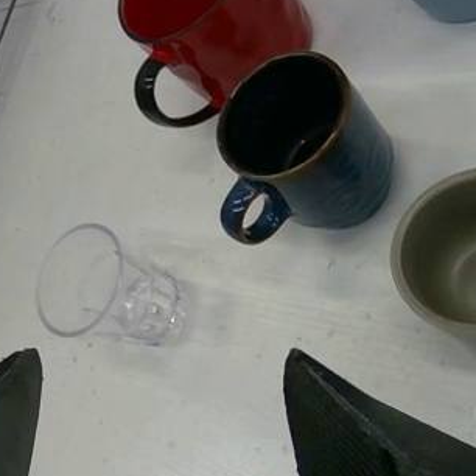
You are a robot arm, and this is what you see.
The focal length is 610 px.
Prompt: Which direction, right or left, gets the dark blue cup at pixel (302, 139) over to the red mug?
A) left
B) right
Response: A

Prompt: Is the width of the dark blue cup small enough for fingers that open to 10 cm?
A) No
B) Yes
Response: B

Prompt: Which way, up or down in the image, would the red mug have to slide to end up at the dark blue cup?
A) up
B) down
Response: B

